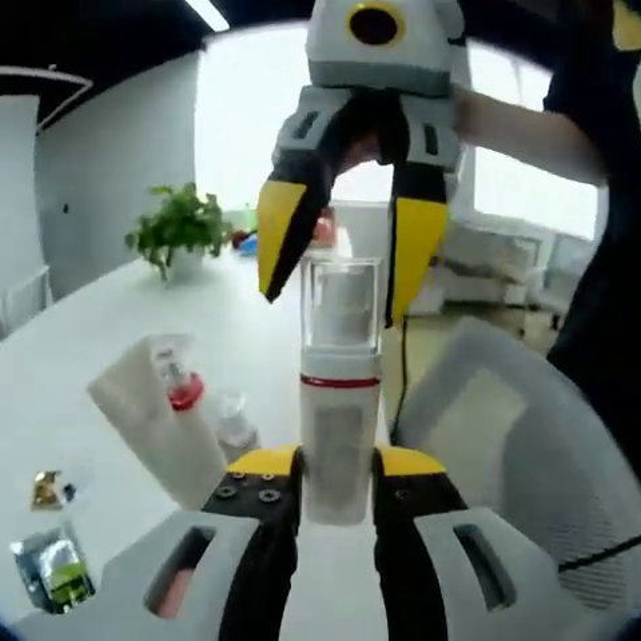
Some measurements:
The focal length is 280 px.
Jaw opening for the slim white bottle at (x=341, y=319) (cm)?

Edge to edge, the slim white bottle at (x=341, y=319) spans 2.7 centimeters.

